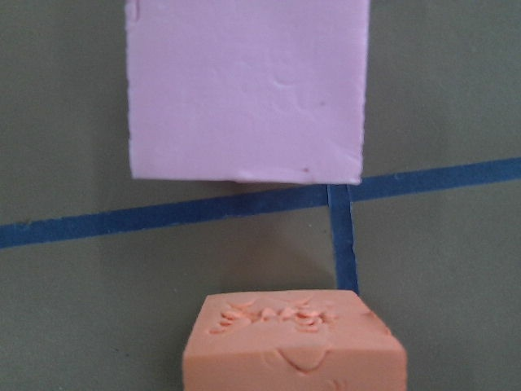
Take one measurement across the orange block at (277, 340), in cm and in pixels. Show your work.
Real span ≈ 6.3 cm
Endpoints: (188, 340), (397, 340)
Span in the image = 397 - 188 = 209 px
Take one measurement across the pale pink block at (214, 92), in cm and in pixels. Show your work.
Real span ≈ 6.2 cm
Endpoints: (128, 92), (365, 92)
Span in the image = 365 - 128 = 237 px
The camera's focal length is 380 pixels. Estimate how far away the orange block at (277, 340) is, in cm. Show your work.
Distance from the camera = focal length · real span / span in the image = 380 · 6.3 / 209 = 11.5 cm
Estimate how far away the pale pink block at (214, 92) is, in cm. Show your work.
Distance from the camera = focal length · real span / span in the image = 380 · 6.2 / 237 = 9.9 cm
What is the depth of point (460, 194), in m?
0.167
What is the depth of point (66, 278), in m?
0.161
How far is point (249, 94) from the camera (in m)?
0.099
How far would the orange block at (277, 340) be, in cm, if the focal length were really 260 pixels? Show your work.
Distance from the camera = focal length · real span / span in the image = 260 · 6.3 / 209 = 7.8 cm
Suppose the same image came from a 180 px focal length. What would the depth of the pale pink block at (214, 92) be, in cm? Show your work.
Distance from the camera = focal length · real span / span in the image = 180 · 6.2 / 237 = 4.7 cm
